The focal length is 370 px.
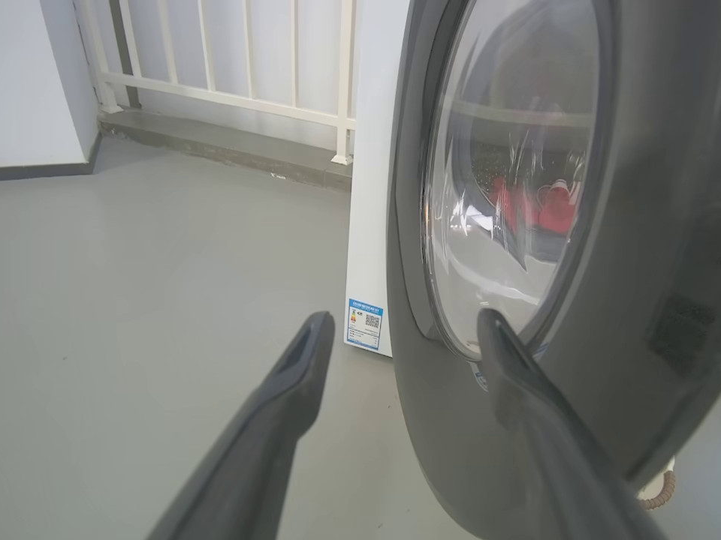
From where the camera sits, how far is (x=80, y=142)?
1458mm

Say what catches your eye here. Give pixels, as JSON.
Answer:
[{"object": "white railing", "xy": [248, 52]}, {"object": "door", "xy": [600, 263]}]

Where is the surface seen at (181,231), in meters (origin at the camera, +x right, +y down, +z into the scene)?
(-0.515, -0.113, 1.119)

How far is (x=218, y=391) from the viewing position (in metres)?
0.675

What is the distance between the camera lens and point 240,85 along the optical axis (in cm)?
151.4

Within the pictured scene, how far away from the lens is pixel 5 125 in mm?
1333

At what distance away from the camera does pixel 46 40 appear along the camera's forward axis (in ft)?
4.108

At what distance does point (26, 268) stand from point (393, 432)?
3.183 ft

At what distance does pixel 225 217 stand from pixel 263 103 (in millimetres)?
555

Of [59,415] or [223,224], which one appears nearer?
[59,415]

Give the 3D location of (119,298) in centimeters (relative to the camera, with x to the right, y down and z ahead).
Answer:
(-53.5, 6.2, 87.2)

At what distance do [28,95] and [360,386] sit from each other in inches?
60.65

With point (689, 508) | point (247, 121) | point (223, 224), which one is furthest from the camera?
point (247, 121)

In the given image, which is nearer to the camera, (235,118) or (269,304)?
(269,304)

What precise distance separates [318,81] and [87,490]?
1329 mm

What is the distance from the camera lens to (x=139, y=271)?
0.955 meters

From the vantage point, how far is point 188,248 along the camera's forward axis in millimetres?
1045

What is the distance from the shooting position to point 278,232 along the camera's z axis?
3.695ft
